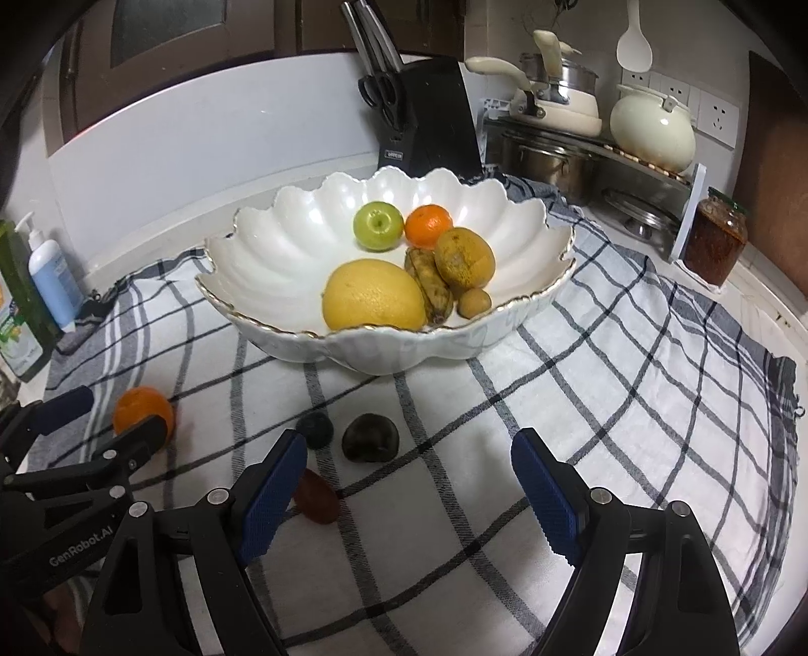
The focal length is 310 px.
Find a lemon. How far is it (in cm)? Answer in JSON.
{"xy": [374, 292], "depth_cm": 17.1}
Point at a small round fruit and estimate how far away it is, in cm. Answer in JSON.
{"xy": [377, 222], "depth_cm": 26.8}
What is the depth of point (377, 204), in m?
0.269
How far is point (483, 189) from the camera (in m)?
0.290
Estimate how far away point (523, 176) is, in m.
0.454
